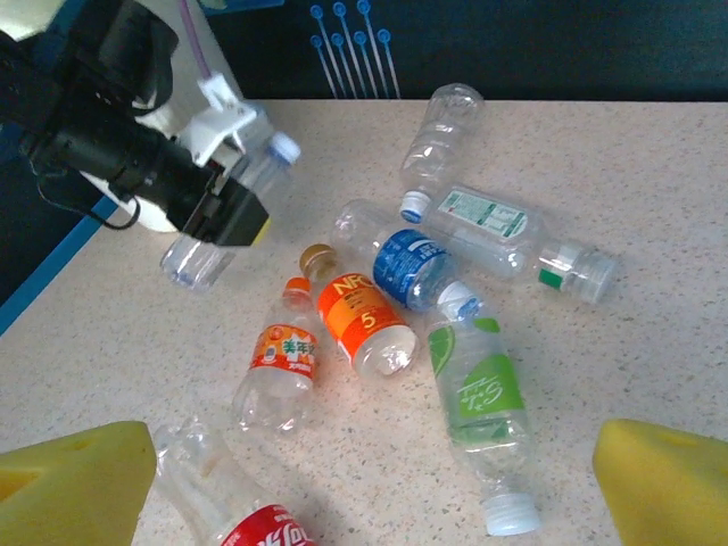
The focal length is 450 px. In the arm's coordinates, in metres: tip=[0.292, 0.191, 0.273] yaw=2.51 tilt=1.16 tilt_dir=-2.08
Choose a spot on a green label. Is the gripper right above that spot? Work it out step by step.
Green label: pixel (489, 391)
Where the gripper would land: below the image
Error right in the image ≈ 0.024 m
Error up in the image ≈ 0.096 m
Image right, in the arm's axes = (cos(yaw), sin(yaw)) = (cos(2.51), sin(2.51)) = (-0.807, 0.590)
Image up, in the arm's axes = (-sin(yaw), cos(yaw)) = (-0.590, -0.807)
Move = error right · image right + error up · image up = 0.024 · (-0.807, 0.590) + 0.096 · (-0.590, -0.807) = (-0.076, -0.063) m
Goal = tip + move = (0.292, 0.191) + (-0.076, -0.063) = (0.216, 0.128) m
Length of the move = √((-0.076)² + (-0.063)²) = 0.099 m
Lined up (within 0.02 m)? 0.099 ≥ 0.02, so no
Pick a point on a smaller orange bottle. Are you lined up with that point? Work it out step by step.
Smaller orange bottle: pixel (378, 341)
Where the gripper would land: below the image
Error right in the image ≈ -0.051 m
Error up in the image ≈ 0.146 m
Image right, in the arm's axes = (cos(yaw), sin(yaw)) = (cos(2.51), sin(2.51)) = (-0.807, 0.590)
Image up, in the arm's axes = (-sin(yaw), cos(yaw)) = (-0.590, -0.807)
Move = error right · image right + error up · image up = -0.051 · (-0.807, 0.590) + 0.146 · (-0.590, -0.807) = (-0.045, -0.148) m
Goal = tip + move = (0.292, 0.191) + (-0.045, -0.148) = (0.247, 0.043) m
Length of the move = √((-0.045)² + (-0.148)²) = 0.155 m
Lined up (within 0.02 m)? 0.155 ≥ 0.02, so no
